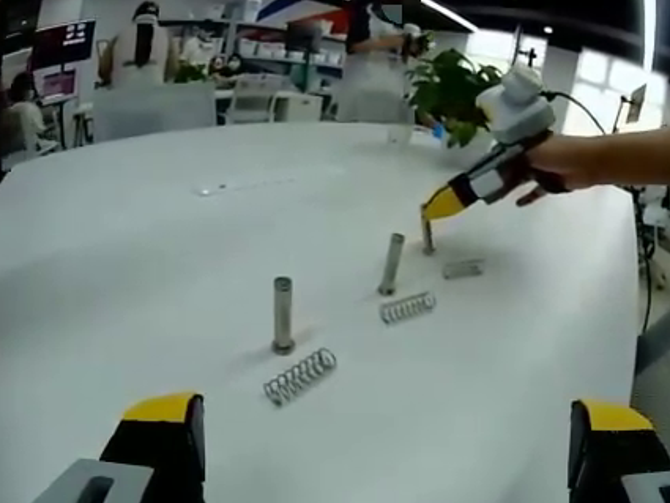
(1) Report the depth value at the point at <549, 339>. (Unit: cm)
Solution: 25.0 centimeters.
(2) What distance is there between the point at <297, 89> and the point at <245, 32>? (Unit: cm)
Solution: 197.8 centimeters.
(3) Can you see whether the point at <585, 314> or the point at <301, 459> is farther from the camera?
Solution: The point at <585, 314>.
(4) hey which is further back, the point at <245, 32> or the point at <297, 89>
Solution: The point at <245, 32>.
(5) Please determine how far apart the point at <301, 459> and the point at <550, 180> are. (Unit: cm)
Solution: 35.4 centimeters.
